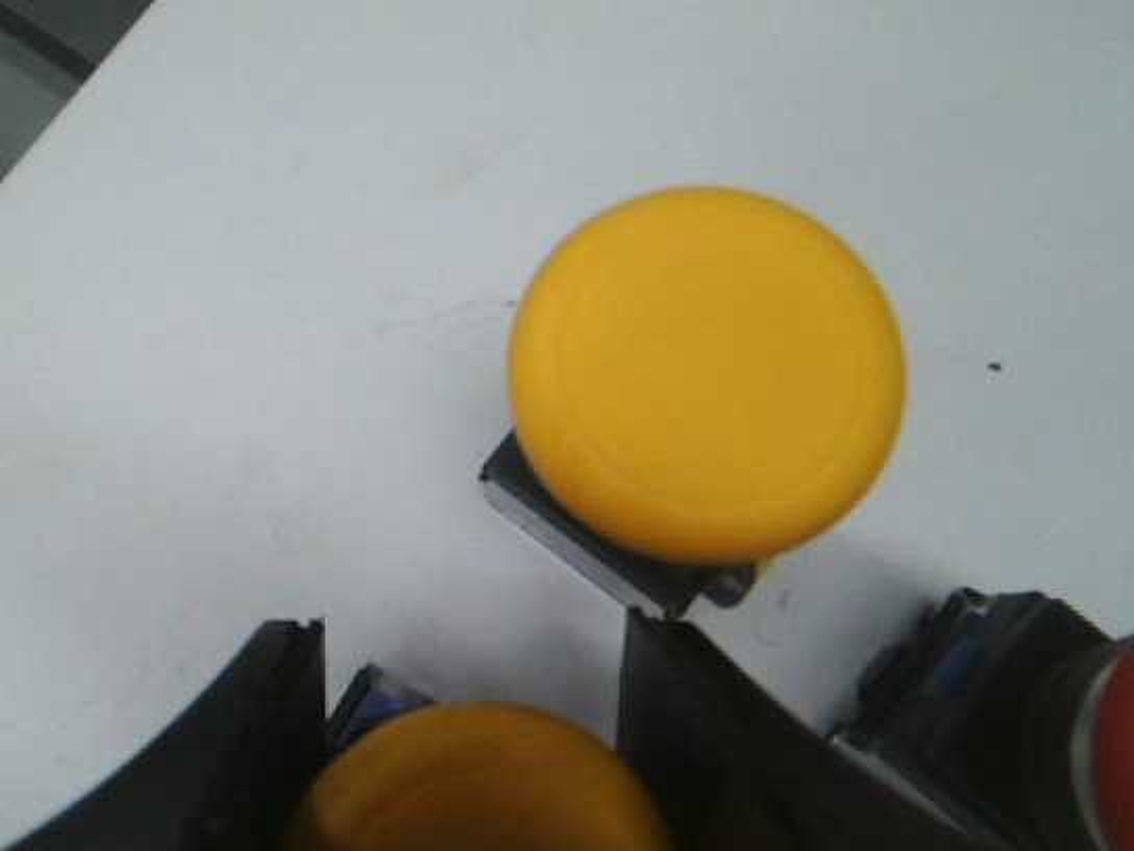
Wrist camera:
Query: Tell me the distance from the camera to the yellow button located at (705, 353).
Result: Approximately 4 inches.
